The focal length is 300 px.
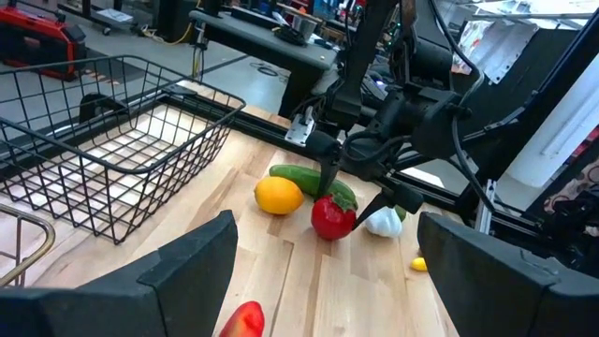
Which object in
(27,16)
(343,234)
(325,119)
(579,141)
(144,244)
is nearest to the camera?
(144,244)

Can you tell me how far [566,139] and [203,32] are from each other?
4.216m

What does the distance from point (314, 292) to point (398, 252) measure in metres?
0.195

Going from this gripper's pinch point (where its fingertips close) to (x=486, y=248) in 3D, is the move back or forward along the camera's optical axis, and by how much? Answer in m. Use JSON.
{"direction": "back", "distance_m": 0.034}

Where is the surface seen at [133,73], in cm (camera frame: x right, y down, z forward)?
(-152.6, -88.6, 271.9)

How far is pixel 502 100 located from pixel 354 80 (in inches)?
153.70

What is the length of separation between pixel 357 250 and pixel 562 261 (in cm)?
57.1

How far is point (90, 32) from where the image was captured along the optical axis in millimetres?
3225

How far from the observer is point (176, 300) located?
0.214 ft

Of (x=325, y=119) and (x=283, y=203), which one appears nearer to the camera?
(x=283, y=203)

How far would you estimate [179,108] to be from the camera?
0.671 meters

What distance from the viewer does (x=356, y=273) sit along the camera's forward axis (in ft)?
1.414

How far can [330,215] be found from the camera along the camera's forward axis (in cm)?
44.3

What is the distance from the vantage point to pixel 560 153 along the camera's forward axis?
3.527 metres

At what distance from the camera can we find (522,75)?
3.491 m

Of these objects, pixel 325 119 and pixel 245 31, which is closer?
pixel 325 119

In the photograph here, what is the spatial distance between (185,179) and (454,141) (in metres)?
0.382

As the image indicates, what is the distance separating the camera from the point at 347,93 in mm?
604

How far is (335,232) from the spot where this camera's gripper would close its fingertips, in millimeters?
348

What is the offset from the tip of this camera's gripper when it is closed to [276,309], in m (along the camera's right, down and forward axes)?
(-0.039, 0.137, 0.232)

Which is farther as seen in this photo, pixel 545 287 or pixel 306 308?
pixel 306 308

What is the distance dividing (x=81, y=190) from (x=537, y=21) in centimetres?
483.6

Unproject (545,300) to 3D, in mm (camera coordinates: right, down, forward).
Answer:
(47, 25, 58)

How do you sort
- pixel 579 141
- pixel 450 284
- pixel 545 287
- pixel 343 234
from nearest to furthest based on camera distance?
pixel 545 287, pixel 450 284, pixel 343 234, pixel 579 141

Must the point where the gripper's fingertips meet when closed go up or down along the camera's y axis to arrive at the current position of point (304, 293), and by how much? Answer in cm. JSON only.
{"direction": "down", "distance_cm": 13.1}

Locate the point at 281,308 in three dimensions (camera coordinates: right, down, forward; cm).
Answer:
(-2.4, 15.6, 34.4)

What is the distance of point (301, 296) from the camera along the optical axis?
36.9cm
